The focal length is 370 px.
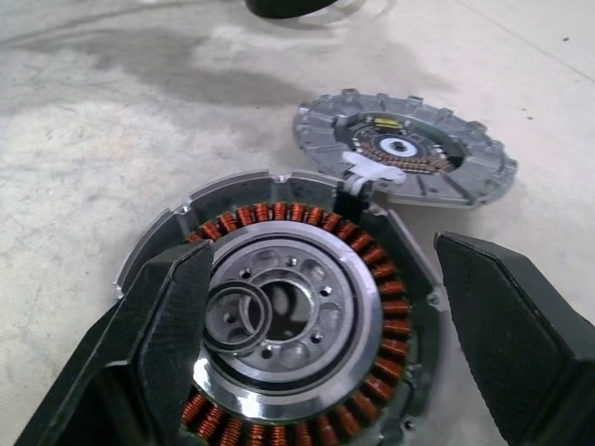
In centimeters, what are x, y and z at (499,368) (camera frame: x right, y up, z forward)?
(3.8, -2.7, 6.8)

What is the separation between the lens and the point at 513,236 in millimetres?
146

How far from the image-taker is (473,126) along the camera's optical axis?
161 mm

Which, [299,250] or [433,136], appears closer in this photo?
[299,250]

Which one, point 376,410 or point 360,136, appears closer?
point 376,410

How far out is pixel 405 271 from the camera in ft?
0.376

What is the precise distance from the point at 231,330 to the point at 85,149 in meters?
0.115

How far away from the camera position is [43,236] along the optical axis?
13.5cm

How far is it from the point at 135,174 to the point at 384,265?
0.109 m

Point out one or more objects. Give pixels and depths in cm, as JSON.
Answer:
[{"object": "lid", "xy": [410, 152], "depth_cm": 15.0}, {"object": "motor housing", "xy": [165, 240], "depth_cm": 11.7}, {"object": "spoked rotor", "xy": [337, 298], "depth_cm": 10.8}]

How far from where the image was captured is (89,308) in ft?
0.393

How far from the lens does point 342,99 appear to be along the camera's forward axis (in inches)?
6.73

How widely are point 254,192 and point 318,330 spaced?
50mm

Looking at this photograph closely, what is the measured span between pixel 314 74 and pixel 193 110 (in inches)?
2.73

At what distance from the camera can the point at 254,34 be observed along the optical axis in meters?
0.221

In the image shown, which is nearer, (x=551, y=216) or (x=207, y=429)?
(x=207, y=429)

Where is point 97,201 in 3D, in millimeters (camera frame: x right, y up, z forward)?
(-79, 9, 146)

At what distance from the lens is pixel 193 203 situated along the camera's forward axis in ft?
0.386
